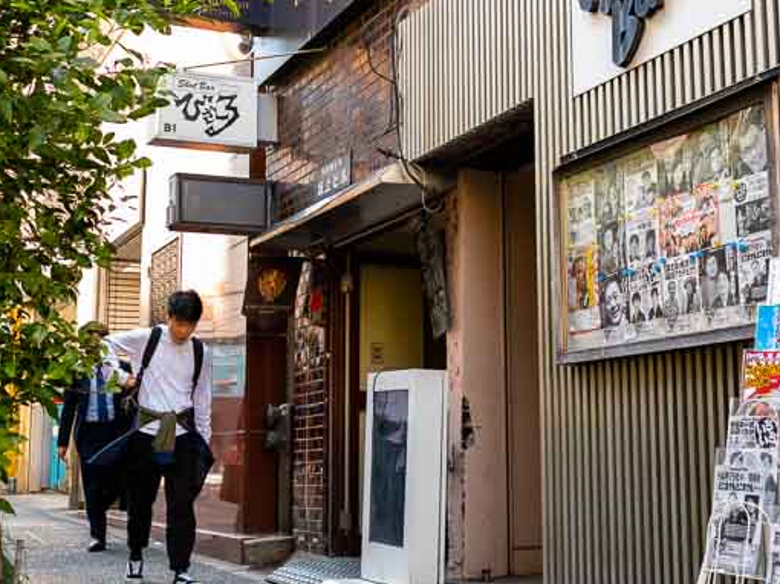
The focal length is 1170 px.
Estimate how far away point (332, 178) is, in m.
9.180
